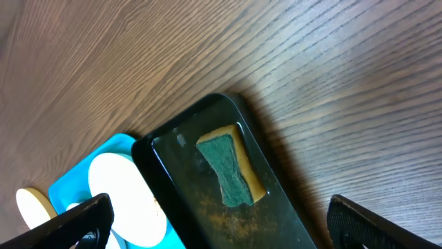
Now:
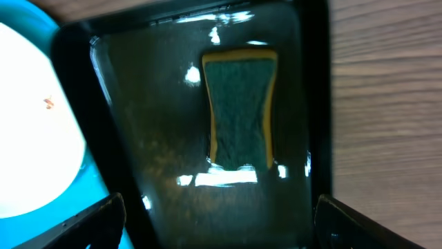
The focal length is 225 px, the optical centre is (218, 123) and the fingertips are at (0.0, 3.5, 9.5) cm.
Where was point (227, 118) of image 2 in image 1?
[219, 173]
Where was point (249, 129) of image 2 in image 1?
[234, 177]
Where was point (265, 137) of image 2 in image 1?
[246, 179]
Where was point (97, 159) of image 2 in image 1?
[167, 210]
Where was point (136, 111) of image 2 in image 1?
[181, 174]
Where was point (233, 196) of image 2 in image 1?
[254, 223]
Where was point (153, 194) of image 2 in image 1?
[206, 228]
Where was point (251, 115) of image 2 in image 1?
[230, 168]
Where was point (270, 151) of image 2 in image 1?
[255, 187]
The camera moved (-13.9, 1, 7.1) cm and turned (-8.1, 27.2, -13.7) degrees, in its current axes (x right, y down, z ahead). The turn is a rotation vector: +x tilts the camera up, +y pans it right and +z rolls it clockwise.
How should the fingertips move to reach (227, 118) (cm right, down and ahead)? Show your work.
Same point in image 1: (219, 173)
Lens distortion: small
Without the rotation = (219, 173) rotated by (8.1, -27.2, 13.7) degrees = (96, 129)
Parallax in x = 96 - 227 = -131 px
Pixels from centre = 96 - 218 = -122 px
Depth = (focal length * move right - pixels from centre * move ahead) / parallax = (225 * (-13.9) - (-122) * 7.1) / (-131) = (-3127.5 - (-866.2)) / (-131) = -2261.3 / (-131) = 17.3 cm
Right of the camera = (x - centre x) * depth / focal length = (227 - 218) * 17.3 / 225 = 0.7 cm
Down from the camera = (y - centre y) * depth / focal length = (118 - 123) * 17.3 / 225 = -0.4 cm
From the fingertips = (right, down, depth) - fingertips = (0.7, -0.4, 17.3) - (0.0, 3.5, 9.5) = (0.7, -3.9, 7.8) cm
Would closing now pinch that exact spot? no
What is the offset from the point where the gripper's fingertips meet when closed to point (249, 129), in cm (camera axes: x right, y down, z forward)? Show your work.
Same point in image 1: (234, 177)
Lens distortion: small
Without the rotation = (234, 177) rotated by (8.1, -27.2, 13.7) degrees = (113, 136)
Parallax in x = 113 - 249 = -136 px
Pixels from centre = 113 - 218 = -105 px
Depth = (focal length * move right - pixels from centre * move ahead) / parallax = (225 * (-13.9) - (-105) * 7.1) / (-136) = (-3127.5 - (-745.5)) / (-136) = -2382 / (-136) = 17.5 cm
Right of the camera = (x - centre x) * depth / focal length = (249 - 218) * 17.5 / 225 = 2.4 cm
Down from the camera = (y - centre y) * depth / focal length = (129 - 123) * 17.5 / 225 = 0.5 cm
From the fingertips = (right, down, depth) - fingertips = (2.4, 0.5, 17.5) - (0.0, 3.5, 9.5) = (2.4, -3.0, 8.0) cm
Would closing now pinch that exact spot? no
